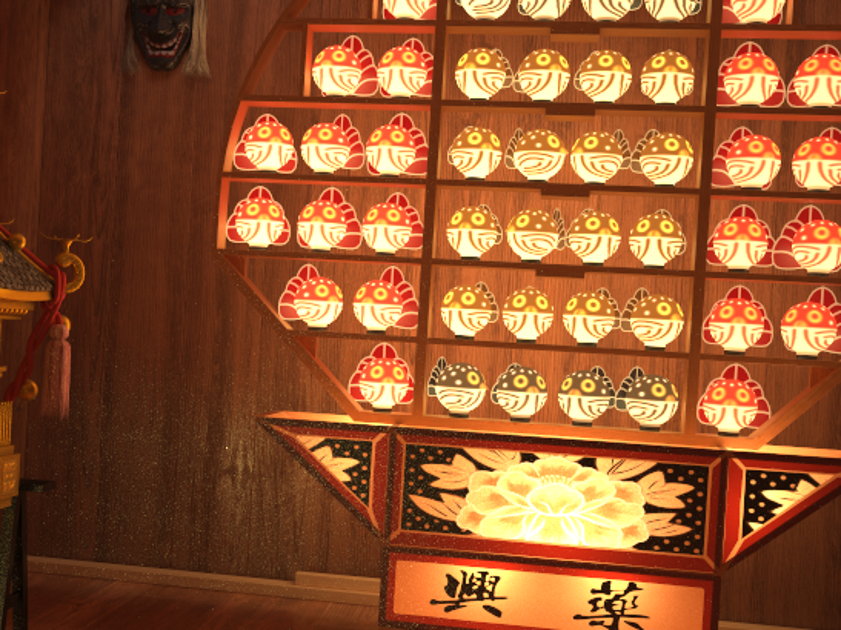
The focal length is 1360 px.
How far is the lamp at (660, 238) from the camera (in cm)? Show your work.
Endpoints: (634, 255), (678, 223)
Actual size ~ 14.8 cm
Size in pixels = sqrt((678 - 634)**2 + (255 - 223)**2) = 54 px
Distance from the camera = focal length * actual size / size in pixels = 1360 * 14.8 / 54 = 372.7 cm
